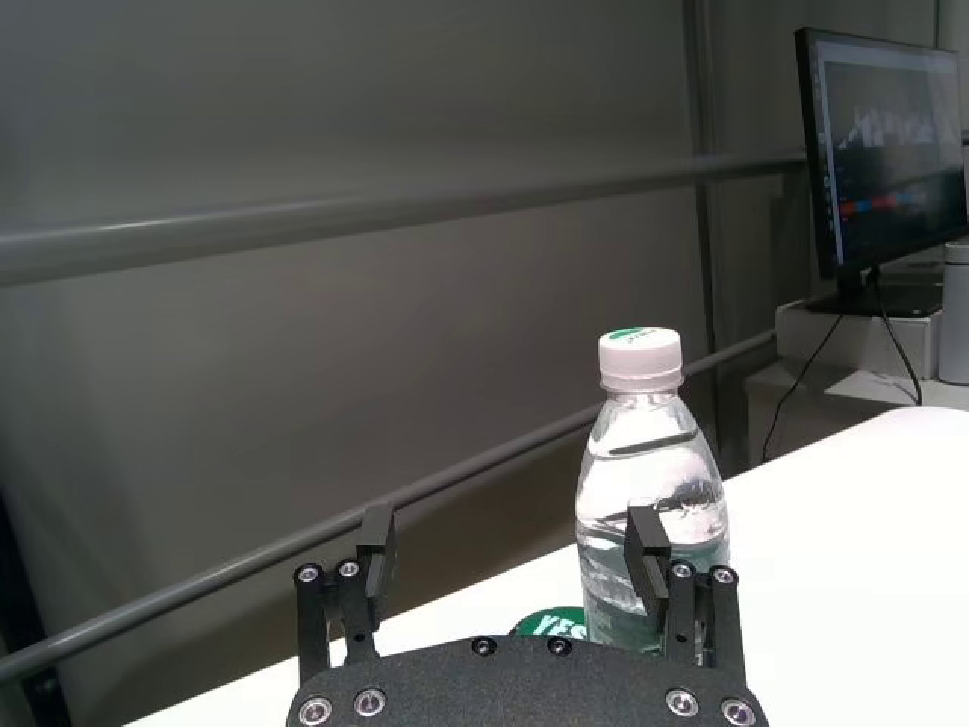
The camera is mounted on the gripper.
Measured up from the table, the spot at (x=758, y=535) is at 0 cm.
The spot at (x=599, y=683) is 20 cm above the table.
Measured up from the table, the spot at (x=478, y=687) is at 20 cm.
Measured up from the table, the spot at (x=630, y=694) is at 20 cm.
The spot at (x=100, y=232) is 30 cm above the table.
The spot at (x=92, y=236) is 30 cm above the table.
